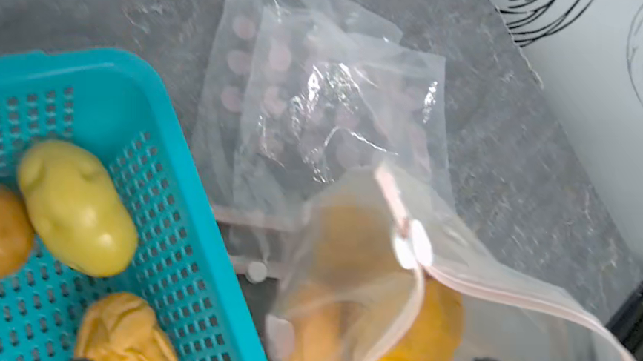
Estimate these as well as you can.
What distance is the yellow-green potato located at <82, 222> from the camera at? [centimeters] Return JSON.

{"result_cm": 30.7}

Next: overall length of the yellow-green potato located at <82, 222>. [centimeters] Return JSON.

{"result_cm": 9.2}

